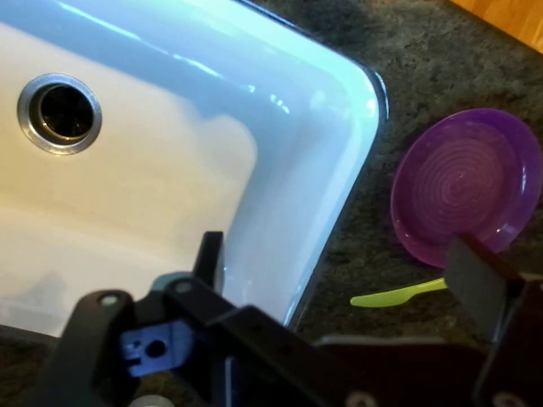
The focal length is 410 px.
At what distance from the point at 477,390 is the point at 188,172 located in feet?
1.97

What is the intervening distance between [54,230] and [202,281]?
0.59 metres

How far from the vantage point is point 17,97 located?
1.867ft

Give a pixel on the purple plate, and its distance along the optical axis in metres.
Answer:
(460, 181), 0.486 metres

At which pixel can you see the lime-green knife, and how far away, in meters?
[393, 295], 0.517 meters

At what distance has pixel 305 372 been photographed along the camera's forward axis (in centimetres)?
7.6

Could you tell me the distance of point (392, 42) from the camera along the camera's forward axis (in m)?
0.43

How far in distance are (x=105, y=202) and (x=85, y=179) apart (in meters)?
0.04

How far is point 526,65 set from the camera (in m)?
0.46

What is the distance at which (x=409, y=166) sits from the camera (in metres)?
0.47

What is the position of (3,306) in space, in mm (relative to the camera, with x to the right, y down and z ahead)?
(-310, 119, 469)

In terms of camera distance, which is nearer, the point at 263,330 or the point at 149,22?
the point at 263,330

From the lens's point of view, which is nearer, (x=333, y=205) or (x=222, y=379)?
(x=222, y=379)

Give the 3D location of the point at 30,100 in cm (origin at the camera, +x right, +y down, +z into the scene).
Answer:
(-34.1, -14.6, 57.7)

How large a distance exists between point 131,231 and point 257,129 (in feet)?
0.84

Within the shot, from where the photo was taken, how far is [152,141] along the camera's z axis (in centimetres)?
62.2

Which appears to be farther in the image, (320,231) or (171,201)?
(171,201)

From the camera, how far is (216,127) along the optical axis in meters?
0.63

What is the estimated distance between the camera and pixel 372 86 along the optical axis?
0.45 meters
